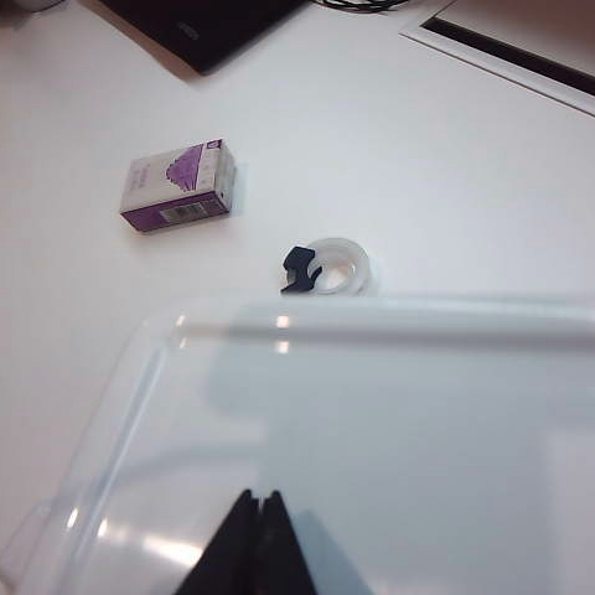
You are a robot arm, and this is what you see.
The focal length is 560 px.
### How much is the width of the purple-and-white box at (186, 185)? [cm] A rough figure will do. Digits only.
5

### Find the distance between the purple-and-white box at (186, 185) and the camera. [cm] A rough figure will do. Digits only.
39

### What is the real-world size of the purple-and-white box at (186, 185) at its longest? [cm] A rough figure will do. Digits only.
8

